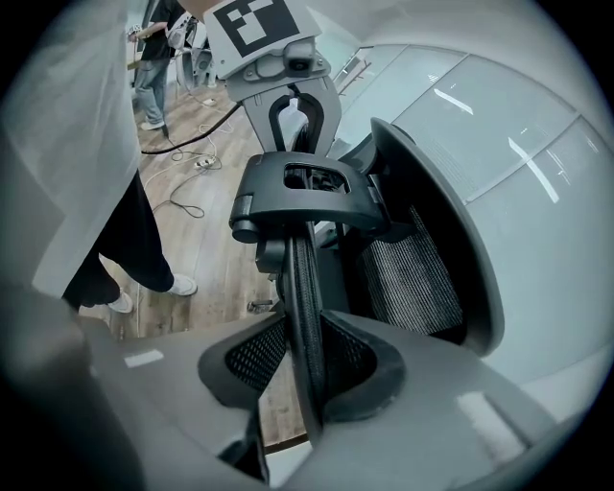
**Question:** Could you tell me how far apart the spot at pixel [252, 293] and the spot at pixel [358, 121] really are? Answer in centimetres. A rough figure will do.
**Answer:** 226 cm

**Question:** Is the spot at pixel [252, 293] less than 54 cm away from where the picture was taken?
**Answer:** no

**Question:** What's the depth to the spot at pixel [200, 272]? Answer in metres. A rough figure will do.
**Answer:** 0.80 m

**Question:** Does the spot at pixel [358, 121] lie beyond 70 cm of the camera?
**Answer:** yes

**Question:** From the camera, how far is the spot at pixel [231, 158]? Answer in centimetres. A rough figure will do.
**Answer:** 129 cm

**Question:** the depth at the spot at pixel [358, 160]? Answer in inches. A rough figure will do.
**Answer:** 38 in

